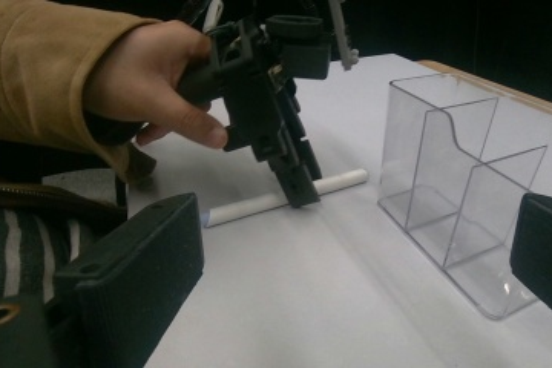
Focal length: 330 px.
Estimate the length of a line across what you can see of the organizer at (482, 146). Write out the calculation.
Physical span: about 12.2 cm
Opposite edges: (456, 286), (523, 96)
Span in the image = sqrt((523 - 456)^2 + (286 - 96)^2) = 201 px
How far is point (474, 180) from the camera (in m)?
0.170
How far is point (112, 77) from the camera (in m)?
0.207
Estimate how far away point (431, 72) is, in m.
0.605
